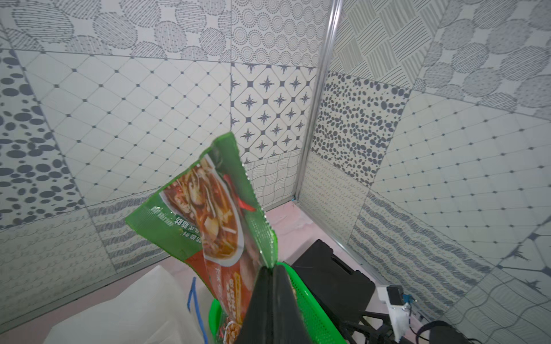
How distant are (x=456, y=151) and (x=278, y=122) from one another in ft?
1.808

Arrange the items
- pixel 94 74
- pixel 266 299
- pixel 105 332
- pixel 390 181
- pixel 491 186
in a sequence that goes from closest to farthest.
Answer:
pixel 266 299 < pixel 105 332 < pixel 94 74 < pixel 491 186 < pixel 390 181

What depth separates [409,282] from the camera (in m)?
0.693

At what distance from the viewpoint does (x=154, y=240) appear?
0.494ft

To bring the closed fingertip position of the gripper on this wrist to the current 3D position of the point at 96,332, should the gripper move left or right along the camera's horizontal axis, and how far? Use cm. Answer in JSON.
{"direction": "left", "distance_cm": 31.0}

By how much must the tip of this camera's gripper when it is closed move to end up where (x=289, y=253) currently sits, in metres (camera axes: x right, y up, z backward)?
(0.068, -0.269, -0.667)

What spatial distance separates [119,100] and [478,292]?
105.1 centimetres

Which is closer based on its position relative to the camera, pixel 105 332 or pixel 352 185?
pixel 105 332

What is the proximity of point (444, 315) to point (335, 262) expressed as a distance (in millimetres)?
357

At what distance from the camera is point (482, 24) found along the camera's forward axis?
1.395 ft

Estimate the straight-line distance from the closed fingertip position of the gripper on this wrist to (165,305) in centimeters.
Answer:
49.3

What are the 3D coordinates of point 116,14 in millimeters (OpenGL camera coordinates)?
(-312, 289, -387)

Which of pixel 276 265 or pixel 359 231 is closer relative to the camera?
pixel 276 265

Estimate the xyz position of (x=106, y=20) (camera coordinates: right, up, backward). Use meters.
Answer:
(-0.329, 0.273, -0.382)

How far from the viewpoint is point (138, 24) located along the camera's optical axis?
16.24 inches

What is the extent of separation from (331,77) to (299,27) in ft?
0.700

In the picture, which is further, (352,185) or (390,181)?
(352,185)

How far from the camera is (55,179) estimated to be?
442 mm

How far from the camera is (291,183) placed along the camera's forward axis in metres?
1.028

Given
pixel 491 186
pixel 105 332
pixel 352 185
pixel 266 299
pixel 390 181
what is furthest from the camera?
pixel 352 185

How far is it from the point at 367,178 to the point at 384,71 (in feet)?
1.138

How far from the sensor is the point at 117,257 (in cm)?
61.7

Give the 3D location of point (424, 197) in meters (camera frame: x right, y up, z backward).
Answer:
(0.470, -0.086, -0.595)

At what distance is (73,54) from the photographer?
376mm

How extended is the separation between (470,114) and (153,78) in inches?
30.67

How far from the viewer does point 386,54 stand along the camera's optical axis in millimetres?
593

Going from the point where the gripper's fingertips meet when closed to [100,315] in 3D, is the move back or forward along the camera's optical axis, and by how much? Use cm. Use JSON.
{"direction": "forward", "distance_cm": 23.2}
